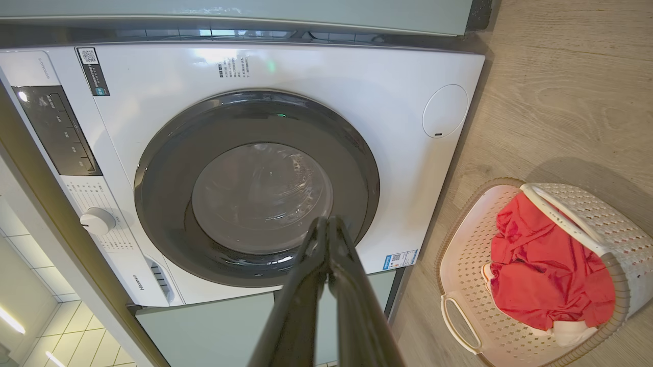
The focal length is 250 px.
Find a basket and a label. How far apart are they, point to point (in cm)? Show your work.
Basket: pixel (506, 345), depth ≈ 41.8 cm
Label: pixel (402, 259), depth ≈ 78.4 cm
Difference in the image plane ≈ 8.3 cm
Depth difference = 78.4 - 41.8 = 36.6 cm
Total distance = sqrt(difference in the image plane^2 + depth difference^2) = sqrt(8.3^2 + 36.6^2) = 37.5 cm
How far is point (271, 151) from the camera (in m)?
0.507
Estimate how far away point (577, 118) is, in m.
0.380
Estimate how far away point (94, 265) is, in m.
0.529
